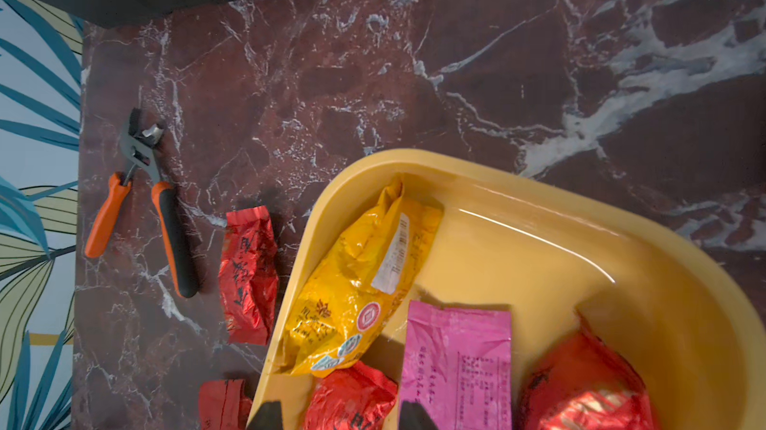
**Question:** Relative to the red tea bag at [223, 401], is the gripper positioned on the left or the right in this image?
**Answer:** right

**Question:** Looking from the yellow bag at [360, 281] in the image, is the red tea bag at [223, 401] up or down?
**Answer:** down

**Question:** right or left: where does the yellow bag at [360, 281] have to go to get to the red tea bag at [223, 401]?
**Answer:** left

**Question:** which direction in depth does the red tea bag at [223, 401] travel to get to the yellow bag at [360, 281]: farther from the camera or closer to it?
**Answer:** closer

